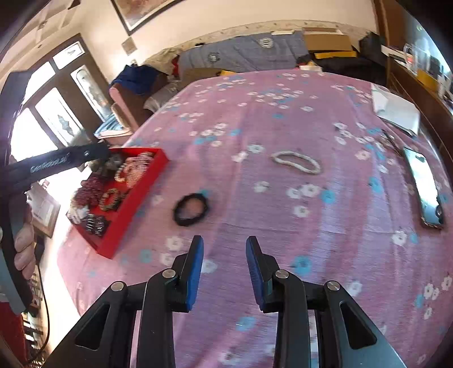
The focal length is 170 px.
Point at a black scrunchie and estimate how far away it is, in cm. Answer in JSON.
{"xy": [195, 196], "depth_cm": 26.3}
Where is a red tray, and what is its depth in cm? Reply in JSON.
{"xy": [106, 245], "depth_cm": 23.5}
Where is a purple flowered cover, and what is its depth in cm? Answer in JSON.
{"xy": [346, 224], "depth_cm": 17.2}
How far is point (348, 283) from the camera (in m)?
0.134
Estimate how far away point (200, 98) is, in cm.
51.0
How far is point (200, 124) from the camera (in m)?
0.395
